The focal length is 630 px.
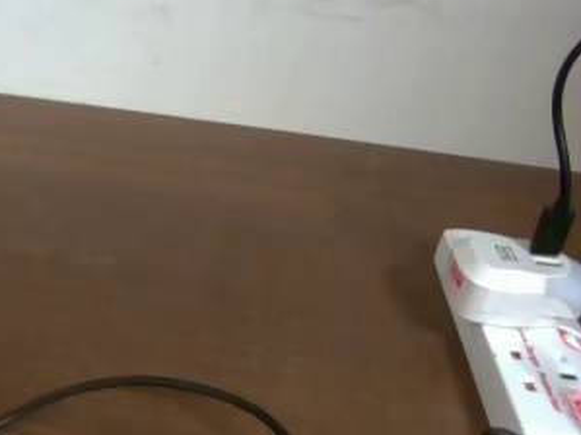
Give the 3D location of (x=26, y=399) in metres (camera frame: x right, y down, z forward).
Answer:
(-0.126, 0.088, 0.285)

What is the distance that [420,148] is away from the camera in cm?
64.3

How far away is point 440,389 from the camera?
35.6 cm

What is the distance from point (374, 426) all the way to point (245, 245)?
0.531ft

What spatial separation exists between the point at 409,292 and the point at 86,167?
0.263 m

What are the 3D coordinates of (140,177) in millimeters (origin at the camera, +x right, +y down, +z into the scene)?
(-120, -32, 496)

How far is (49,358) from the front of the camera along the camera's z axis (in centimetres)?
31.1

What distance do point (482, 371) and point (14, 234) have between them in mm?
295

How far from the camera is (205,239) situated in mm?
435

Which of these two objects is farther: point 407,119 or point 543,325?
point 407,119

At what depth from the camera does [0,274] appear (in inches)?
14.13

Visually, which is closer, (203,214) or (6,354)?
(6,354)

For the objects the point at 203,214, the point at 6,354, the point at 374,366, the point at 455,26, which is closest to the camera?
the point at 6,354

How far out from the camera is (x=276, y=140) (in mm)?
604

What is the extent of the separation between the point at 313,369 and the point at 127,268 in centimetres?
13.2

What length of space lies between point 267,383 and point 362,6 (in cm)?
36.8

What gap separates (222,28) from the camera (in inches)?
22.53

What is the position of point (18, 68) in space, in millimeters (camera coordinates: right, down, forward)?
(-263, -145, 579)

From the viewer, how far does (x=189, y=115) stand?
61.3 centimetres

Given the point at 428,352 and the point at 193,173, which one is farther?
the point at 193,173

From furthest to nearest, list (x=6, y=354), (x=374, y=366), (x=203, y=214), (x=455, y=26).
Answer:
1. (x=455, y=26)
2. (x=203, y=214)
3. (x=374, y=366)
4. (x=6, y=354)

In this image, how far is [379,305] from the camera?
41.0 cm

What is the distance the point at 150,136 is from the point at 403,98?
9.35 inches
